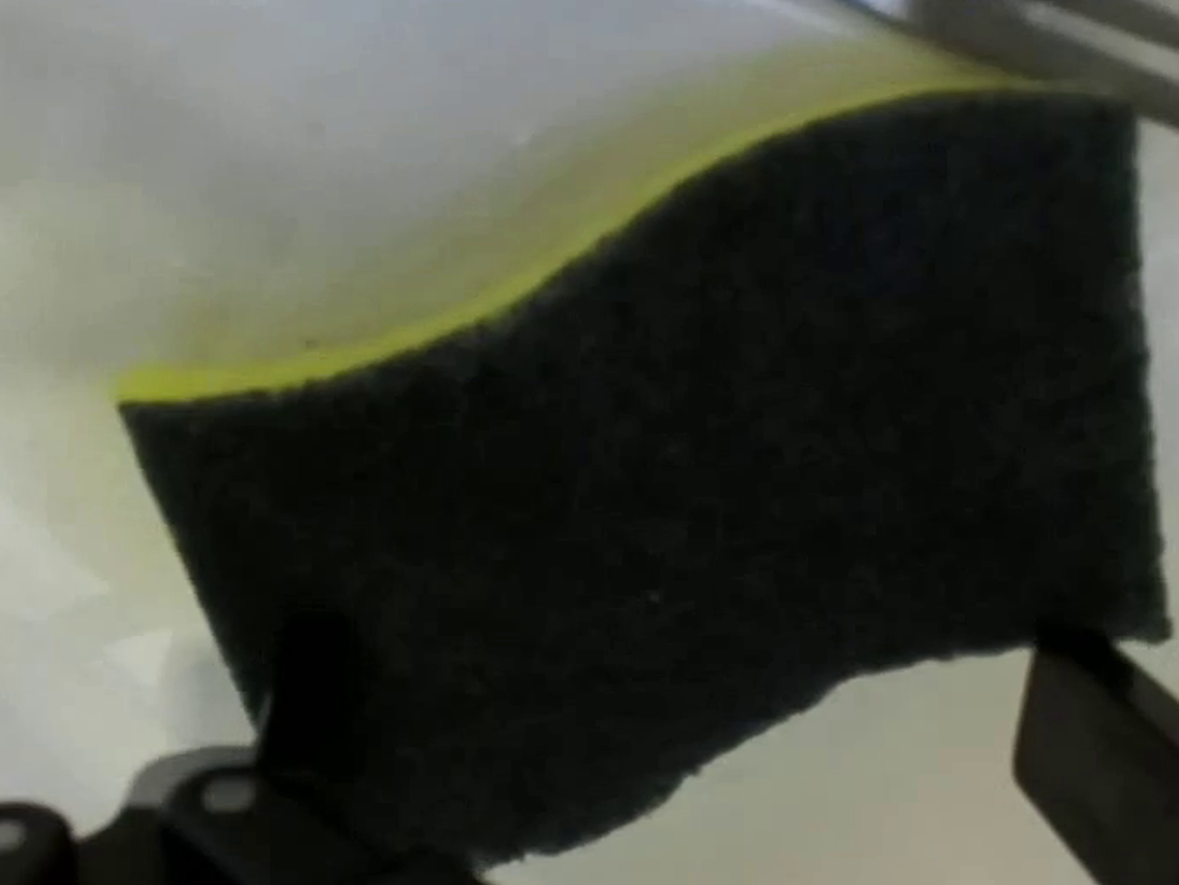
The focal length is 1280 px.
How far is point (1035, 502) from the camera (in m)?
0.153
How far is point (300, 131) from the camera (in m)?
0.151
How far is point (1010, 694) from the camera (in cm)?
18.7
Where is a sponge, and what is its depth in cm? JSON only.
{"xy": [742, 474], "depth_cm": 15.0}
